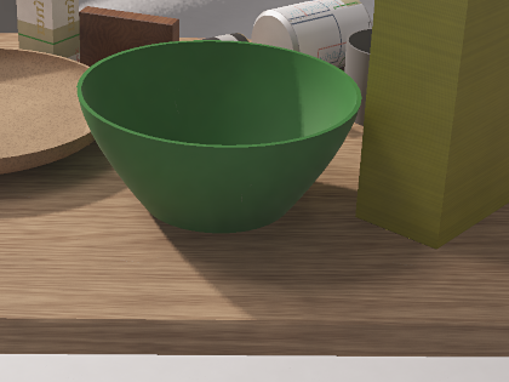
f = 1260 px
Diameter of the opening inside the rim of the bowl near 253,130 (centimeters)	21.9cm
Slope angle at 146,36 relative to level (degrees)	90°
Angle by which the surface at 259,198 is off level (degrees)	60°
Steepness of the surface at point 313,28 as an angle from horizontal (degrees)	51°
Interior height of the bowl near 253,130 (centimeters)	9.5cm
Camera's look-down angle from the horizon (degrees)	26°
